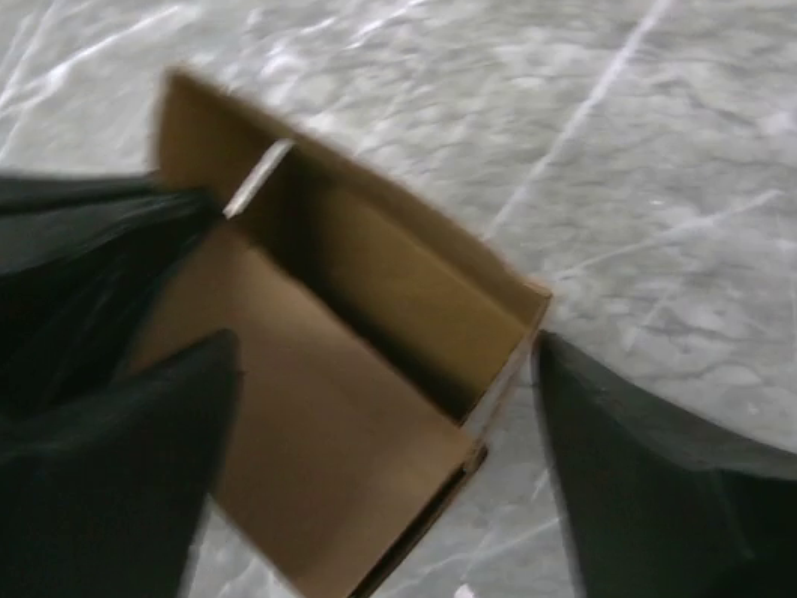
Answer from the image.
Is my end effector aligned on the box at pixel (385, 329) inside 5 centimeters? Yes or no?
Yes.
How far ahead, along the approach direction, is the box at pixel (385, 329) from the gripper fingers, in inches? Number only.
1.1
